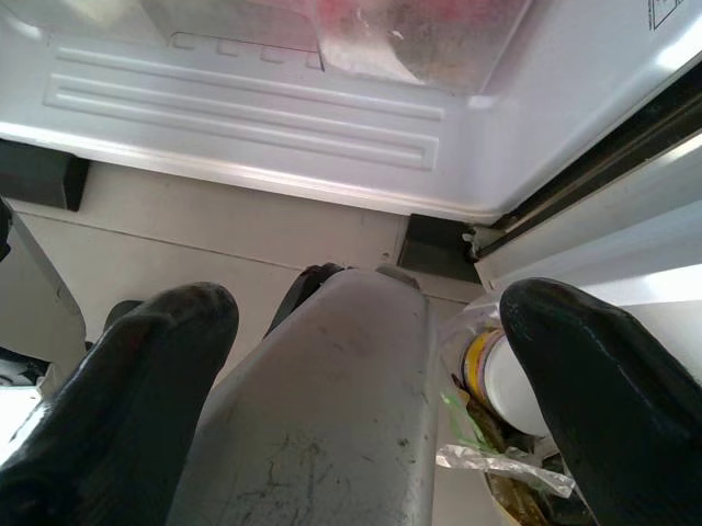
Relative to the camera, the point at 611,223 sits at a depth of 0.22 meters.
The distance from the camera to the point at 646,66 is 0.18 meters.
From where the picture was taken, the point at 520,307 is about 0.10 meters away.
In the real scene, the point at 520,307 and the point at 257,422 are separated by 0.06 meters, point to point.
Of the two, the point at 58,58 and the point at 257,422, the one nearest the camera is the point at 257,422.
The straight-line distance between the point at 438,195 and the point at 58,58 is 0.43 meters.
Looking through the camera, the point at 250,162 is about 0.45 meters away.
Taking depth into account, the point at 611,223 and the point at 646,66 are 0.07 meters apart.
